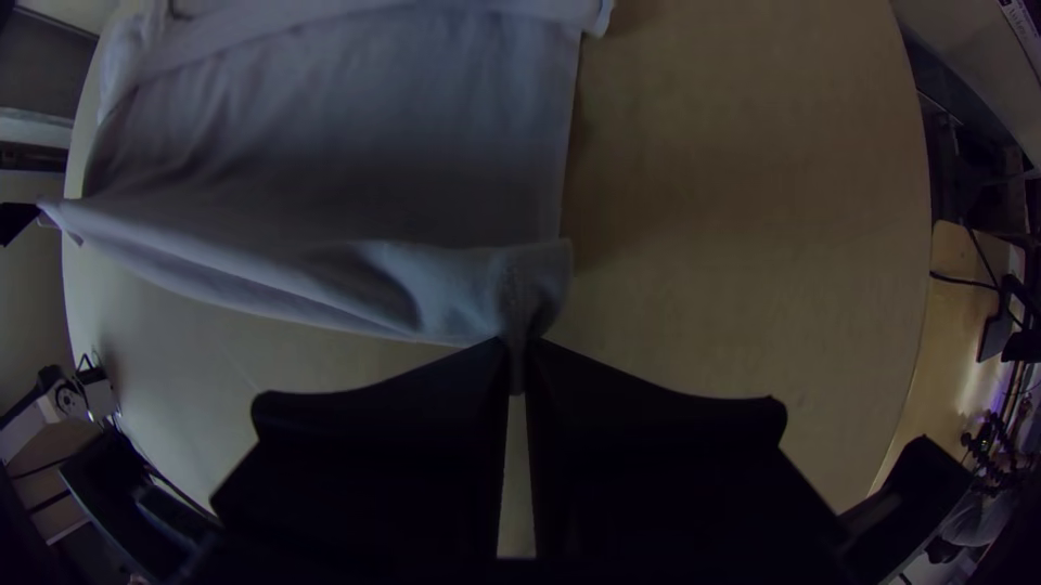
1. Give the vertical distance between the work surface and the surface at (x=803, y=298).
Measured up from the work surface, the surface at (x=803, y=298) is at 0.0 cm.
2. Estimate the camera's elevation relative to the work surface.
The camera is 18.5 cm above the work surface.
